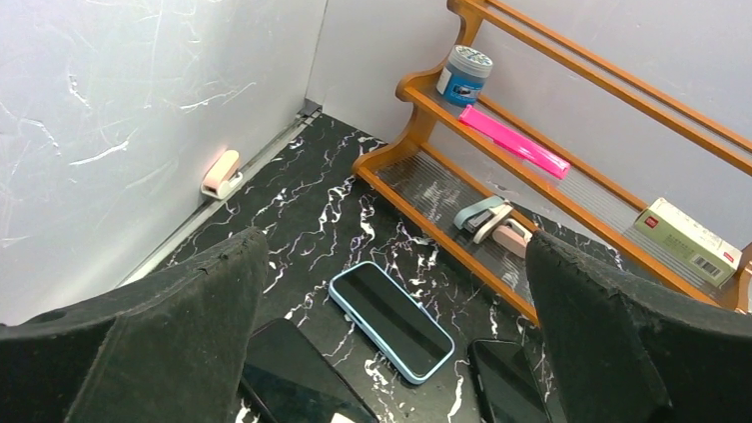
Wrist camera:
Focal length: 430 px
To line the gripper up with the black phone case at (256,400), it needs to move 4.9in to the left.
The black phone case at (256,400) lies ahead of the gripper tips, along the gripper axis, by 0.6in.
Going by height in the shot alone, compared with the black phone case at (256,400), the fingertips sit higher.
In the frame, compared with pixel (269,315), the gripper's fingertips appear higher.
